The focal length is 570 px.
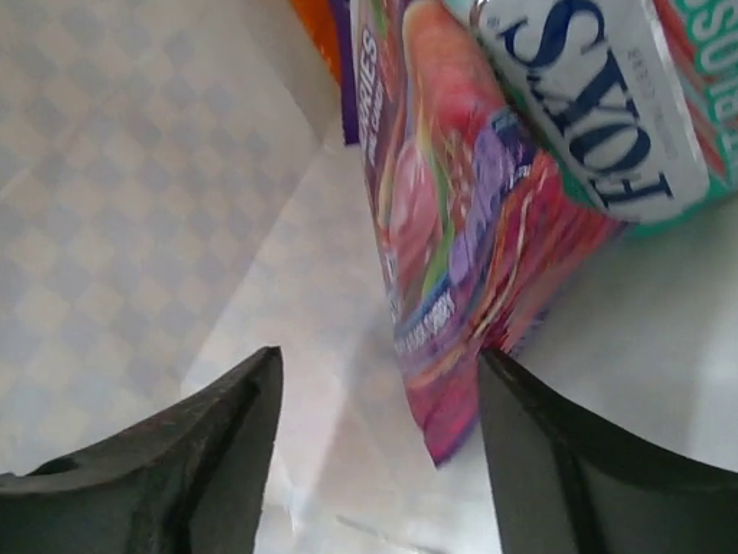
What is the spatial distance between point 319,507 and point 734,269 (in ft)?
0.574

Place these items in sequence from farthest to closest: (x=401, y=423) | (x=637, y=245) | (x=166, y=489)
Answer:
(x=401, y=423)
(x=637, y=245)
(x=166, y=489)

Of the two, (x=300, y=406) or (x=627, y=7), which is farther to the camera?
(x=300, y=406)

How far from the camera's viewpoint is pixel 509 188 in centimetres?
11.9

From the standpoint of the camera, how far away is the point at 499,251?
0.417 ft

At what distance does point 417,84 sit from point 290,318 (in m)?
0.159

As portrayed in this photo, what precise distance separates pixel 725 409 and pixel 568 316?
5.6cm

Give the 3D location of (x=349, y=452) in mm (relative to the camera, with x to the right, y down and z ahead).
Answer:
(-8, 72, 230)

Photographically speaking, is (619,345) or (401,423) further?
(401,423)

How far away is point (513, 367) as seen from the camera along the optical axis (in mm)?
127

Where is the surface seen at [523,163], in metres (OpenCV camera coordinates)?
(0.032, -0.024, 0.117)

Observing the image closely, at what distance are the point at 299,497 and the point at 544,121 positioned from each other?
17.8cm

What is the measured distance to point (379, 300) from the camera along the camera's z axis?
0.248m

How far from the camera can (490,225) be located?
0.414ft

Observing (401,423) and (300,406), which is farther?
(300,406)

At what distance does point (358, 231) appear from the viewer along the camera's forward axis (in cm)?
27.0

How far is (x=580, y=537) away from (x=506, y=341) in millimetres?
83

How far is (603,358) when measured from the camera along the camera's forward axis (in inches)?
7.21

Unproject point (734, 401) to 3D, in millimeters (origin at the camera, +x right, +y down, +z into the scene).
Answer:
(105, 36, 156)

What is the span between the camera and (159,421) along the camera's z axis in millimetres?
97

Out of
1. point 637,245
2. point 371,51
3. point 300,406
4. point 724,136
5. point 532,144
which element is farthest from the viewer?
point 300,406

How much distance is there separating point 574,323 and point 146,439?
0.150 m

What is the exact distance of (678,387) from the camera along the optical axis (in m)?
0.166
